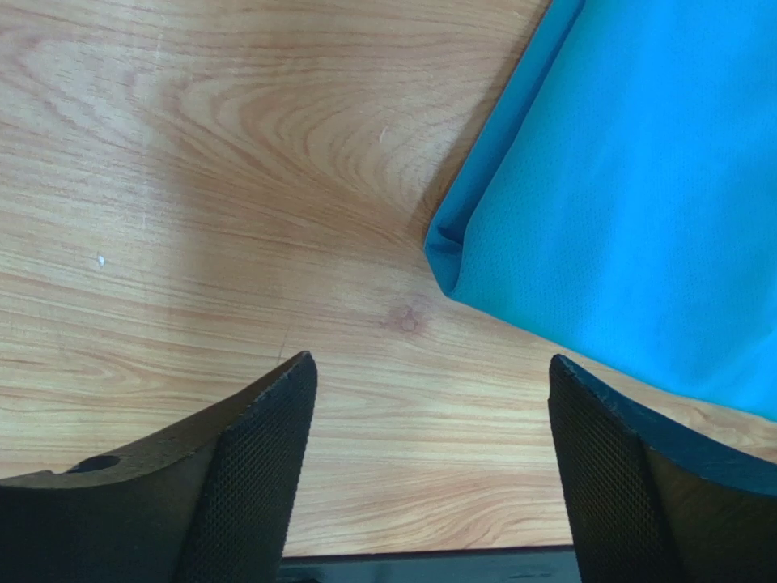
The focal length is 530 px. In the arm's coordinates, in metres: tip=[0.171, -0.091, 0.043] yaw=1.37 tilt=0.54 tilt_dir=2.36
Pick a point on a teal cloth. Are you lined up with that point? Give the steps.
Teal cloth: at (690, 211)
Going straight down, the gripper lands at: (396, 306)
Offset right in the picture: about 0.111 m
Offset up in the picture: about 0.029 m
Picture right, in the arm's axes = (cos(yaw), sin(yaw)) = (cos(1.37), sin(1.37)) = (0.199, 0.980)
Picture up, in the arm's axes = (-sin(yaw), cos(yaw)) = (-0.980, 0.199)
Move = offset right * picture right + offset up * picture up = 0.111 * (0.199, 0.980) + 0.029 * (-0.980, 0.199) = (-0.006, 0.115) m
Goal = tip + move = (0.171, -0.091) + (-0.006, 0.115) = (0.165, 0.024) m
Length of the move = sqrt((-0.006)^2 + 0.115^2) = 0.115 m
Lined up (within 0.02 m)? 0.115 >= 0.02, so no
